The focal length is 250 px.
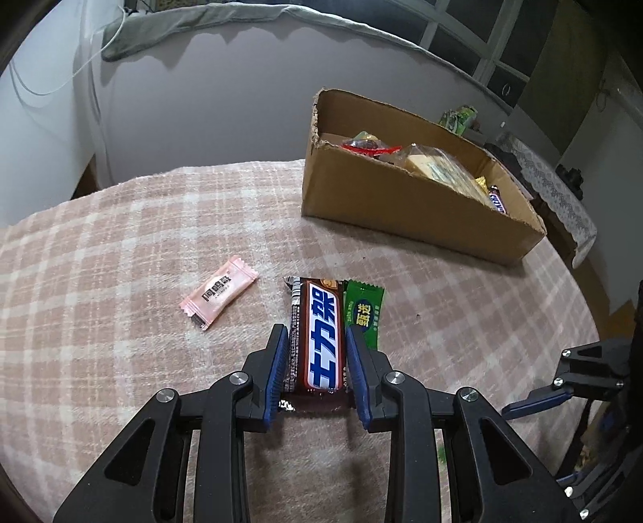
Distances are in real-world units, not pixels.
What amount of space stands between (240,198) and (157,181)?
0.082 m

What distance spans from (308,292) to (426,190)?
4.20 inches

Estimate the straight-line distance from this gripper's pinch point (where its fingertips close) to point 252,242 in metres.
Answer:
0.076

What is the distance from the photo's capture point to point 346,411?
0.379 feet

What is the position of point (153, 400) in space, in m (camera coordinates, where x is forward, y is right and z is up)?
(0.060, -0.054, -0.044)

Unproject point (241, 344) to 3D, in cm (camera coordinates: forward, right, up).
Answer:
(12.5, -4.1, -4.1)

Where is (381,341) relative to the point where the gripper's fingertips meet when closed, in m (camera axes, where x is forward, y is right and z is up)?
(0.014, 0.040, -0.011)

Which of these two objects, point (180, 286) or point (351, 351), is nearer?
point (351, 351)

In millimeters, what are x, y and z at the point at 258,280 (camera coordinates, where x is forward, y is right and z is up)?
(150, -36, -8)

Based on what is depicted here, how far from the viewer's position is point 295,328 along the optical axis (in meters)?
0.112

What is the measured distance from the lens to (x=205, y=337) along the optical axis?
12.1cm

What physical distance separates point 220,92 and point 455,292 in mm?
602

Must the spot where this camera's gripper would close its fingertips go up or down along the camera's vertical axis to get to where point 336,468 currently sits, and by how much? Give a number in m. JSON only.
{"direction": "down", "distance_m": 0.067}

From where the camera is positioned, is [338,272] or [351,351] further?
[338,272]

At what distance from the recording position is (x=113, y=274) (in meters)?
0.124

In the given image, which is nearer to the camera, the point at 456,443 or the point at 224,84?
the point at 456,443

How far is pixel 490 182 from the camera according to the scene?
0.899 feet

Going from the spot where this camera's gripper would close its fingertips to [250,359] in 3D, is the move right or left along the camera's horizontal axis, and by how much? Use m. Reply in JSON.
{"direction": "left", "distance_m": 0.026}

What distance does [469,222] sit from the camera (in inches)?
6.79

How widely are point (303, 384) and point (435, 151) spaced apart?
26.2 centimetres

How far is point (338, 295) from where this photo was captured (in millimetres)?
128

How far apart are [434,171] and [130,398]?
300mm

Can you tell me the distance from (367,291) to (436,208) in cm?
8.3

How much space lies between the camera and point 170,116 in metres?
0.429

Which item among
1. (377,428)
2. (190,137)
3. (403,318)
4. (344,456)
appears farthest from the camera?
(190,137)

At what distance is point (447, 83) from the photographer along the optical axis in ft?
1.915

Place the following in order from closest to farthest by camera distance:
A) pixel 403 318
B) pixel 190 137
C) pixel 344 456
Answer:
pixel 344 456, pixel 403 318, pixel 190 137
